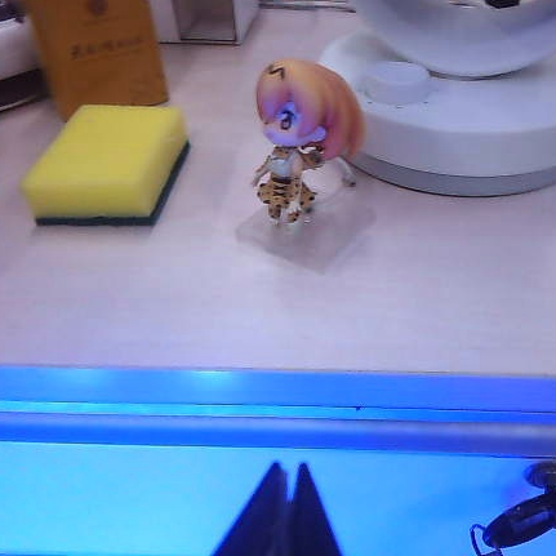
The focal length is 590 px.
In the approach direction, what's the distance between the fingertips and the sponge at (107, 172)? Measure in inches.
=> 9.6 in
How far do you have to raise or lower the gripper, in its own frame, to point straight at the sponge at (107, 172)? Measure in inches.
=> down 2.3 in
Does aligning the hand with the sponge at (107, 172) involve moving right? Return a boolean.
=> false
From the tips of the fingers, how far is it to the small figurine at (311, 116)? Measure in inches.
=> 8.5 in
